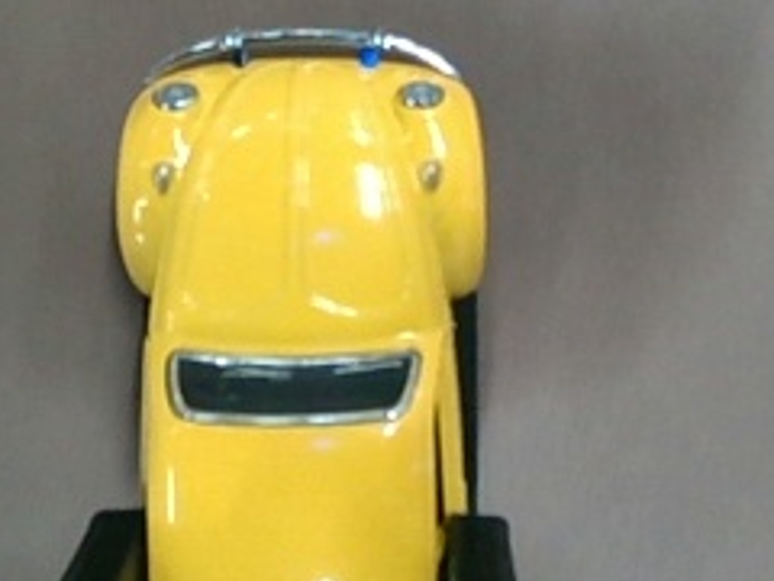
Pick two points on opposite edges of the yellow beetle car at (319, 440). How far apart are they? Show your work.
Real size ≈ 3.9 cm
Endpoints: (143, 440), (469, 440)
Size in the image = 469 - 143 = 326 px
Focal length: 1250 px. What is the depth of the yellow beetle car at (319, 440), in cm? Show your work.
Depth = focal length · real size / size in the image = 1250 · 3.9 / 326 = 15.0 cm
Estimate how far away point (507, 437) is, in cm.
18.1
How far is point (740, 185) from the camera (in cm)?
17.7
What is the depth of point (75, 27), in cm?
17.4
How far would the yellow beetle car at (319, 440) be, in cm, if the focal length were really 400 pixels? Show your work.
Depth = focal length · real size / size in the image = 400 · 3.9 / 326 = 4.8 cm
